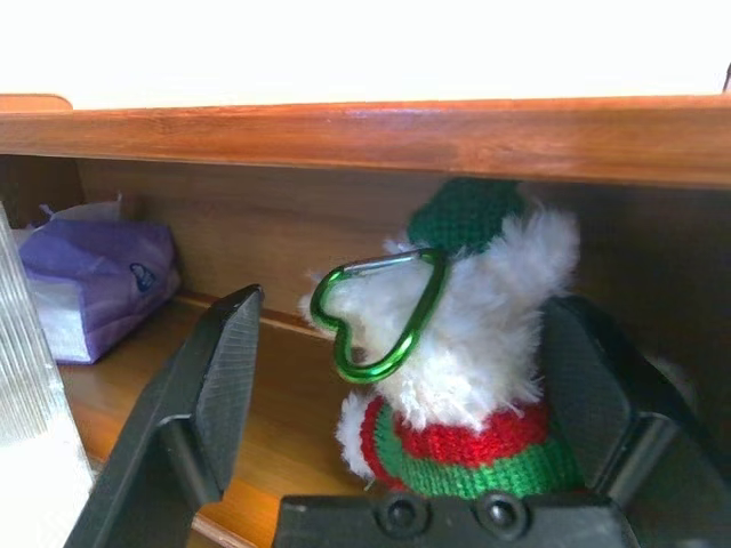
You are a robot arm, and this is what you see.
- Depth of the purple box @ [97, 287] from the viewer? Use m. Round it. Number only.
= 0.33
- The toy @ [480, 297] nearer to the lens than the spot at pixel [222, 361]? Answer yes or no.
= No
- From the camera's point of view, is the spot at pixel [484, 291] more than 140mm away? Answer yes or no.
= No
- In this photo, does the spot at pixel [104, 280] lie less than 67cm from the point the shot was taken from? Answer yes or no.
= Yes
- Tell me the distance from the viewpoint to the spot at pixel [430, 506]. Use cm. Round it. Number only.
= 6
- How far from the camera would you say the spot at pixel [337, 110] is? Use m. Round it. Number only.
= 0.08
